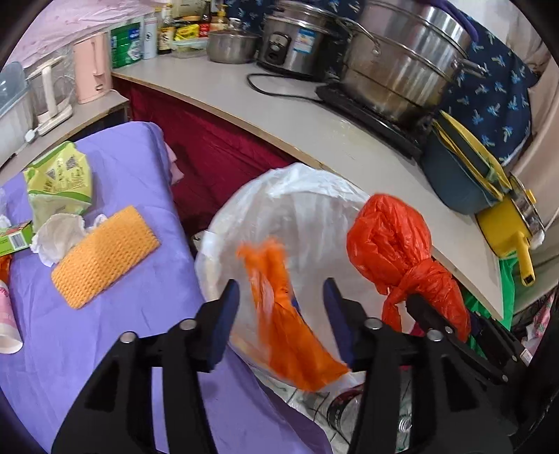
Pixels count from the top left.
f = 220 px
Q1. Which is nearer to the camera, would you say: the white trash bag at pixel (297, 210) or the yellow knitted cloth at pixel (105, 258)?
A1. The closer one is the yellow knitted cloth.

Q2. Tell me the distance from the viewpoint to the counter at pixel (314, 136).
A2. Roughly 342 millimetres.

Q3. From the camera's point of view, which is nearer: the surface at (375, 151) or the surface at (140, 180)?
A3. The surface at (140, 180).

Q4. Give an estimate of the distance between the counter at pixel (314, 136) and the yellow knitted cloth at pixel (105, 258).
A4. I'd say 351 millimetres.

